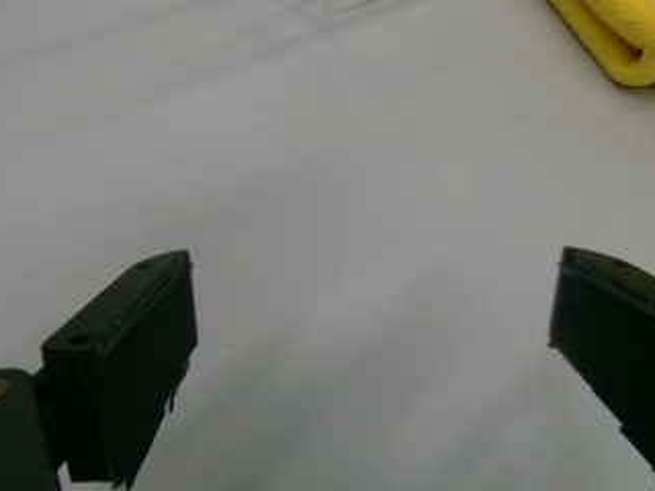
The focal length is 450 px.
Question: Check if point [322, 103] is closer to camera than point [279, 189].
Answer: Nope

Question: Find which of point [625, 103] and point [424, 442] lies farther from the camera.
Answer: Point [625, 103]

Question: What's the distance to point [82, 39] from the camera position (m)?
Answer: 0.218 metres

